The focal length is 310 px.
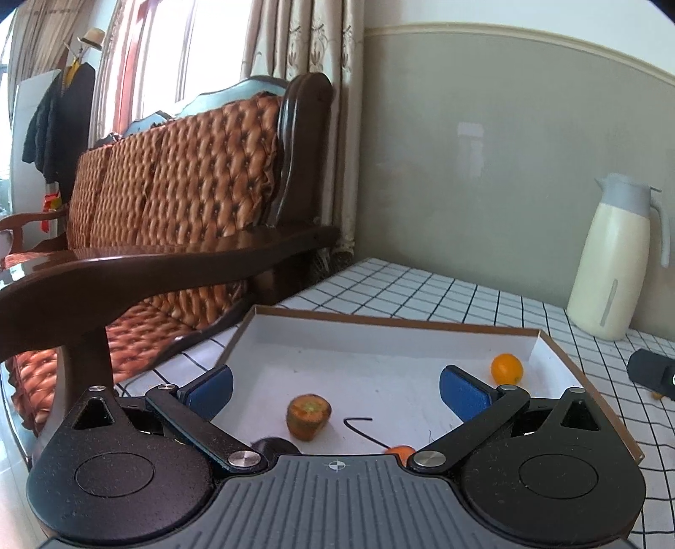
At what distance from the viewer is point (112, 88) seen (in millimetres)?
1089

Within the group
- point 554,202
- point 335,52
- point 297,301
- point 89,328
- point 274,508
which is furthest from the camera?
point 335,52

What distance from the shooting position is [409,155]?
60.5 centimetres

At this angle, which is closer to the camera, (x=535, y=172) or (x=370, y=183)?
(x=535, y=172)

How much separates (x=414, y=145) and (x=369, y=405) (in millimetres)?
540

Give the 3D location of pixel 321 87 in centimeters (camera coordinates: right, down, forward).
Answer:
(-3.4, -42.2, 55.1)

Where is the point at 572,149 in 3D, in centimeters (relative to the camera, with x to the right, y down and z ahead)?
(44.7, -27.1, 43.0)

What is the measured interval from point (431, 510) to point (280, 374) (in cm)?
25.4

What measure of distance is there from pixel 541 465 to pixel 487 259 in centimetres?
60.1

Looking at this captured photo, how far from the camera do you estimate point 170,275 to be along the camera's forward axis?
0.328m

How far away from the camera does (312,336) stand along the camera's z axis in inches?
12.72

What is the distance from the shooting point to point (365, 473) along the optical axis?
0.057 meters

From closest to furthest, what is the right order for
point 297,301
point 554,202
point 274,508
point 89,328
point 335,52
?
point 274,508 < point 89,328 < point 297,301 < point 554,202 < point 335,52

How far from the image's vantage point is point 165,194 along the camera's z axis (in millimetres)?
709

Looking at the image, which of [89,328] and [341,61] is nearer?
[89,328]

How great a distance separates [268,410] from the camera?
0.794 ft

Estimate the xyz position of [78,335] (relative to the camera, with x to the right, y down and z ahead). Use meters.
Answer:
(-0.262, 0.044, 0.236)

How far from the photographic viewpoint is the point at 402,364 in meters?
0.315

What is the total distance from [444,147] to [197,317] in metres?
0.639

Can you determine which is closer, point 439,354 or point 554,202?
point 439,354

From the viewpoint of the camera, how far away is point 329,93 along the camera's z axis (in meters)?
0.576

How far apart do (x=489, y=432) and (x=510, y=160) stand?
602mm

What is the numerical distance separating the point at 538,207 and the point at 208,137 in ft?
2.385
